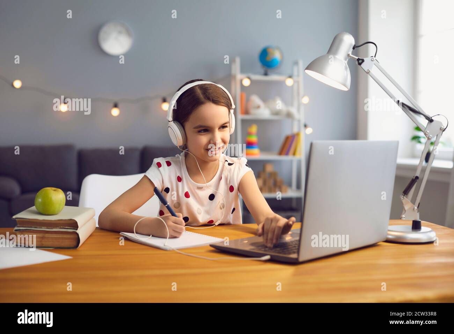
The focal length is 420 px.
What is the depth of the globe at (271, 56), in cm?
373.8
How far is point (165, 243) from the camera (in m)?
0.993
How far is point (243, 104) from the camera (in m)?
3.721
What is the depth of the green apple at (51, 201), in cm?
97.0
